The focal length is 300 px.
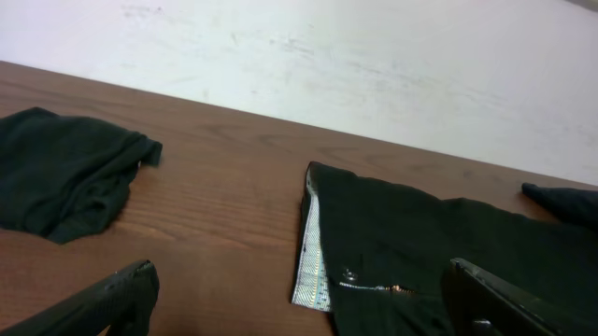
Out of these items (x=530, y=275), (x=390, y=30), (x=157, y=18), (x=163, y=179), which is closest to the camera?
(x=163, y=179)

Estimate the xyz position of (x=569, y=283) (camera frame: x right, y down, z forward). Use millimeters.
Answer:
(369, 158, 414)

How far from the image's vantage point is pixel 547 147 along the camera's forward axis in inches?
29.61

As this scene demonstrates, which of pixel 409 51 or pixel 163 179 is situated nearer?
pixel 163 179

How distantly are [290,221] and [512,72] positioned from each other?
58.8 cm

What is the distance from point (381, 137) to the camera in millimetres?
670

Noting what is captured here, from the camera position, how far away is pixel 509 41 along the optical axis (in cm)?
59.3

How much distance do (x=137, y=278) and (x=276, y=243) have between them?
0.254 meters

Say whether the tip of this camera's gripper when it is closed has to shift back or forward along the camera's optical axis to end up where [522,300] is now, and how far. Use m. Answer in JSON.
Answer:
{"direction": "back", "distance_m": 0.029}

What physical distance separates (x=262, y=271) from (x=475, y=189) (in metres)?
0.489

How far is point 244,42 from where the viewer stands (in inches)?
21.00

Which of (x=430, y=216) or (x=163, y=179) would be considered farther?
(x=430, y=216)

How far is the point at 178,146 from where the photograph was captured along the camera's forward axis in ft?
1.442

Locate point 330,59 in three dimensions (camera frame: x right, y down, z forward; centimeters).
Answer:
(5.3, -20.5, 56.7)

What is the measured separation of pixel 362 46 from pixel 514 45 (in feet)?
1.035

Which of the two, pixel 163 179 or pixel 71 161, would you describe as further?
pixel 163 179

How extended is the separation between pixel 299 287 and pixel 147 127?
337 millimetres

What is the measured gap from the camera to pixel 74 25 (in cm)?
49.1

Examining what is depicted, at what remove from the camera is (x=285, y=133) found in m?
0.568

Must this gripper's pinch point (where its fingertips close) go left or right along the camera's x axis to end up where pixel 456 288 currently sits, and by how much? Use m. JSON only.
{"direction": "right", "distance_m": 0.046}

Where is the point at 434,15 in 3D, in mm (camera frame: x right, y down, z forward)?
(241, -280, 549)

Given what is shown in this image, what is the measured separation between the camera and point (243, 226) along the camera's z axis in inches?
13.40

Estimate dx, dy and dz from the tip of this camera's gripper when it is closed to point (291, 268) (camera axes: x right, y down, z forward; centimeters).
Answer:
(-0.9, 6.8, 21.5)

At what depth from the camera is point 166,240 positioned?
11.67 inches

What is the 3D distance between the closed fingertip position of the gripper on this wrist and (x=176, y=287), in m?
0.207

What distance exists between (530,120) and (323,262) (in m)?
0.674

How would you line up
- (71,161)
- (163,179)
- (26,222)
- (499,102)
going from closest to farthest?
(26,222) < (71,161) < (163,179) < (499,102)
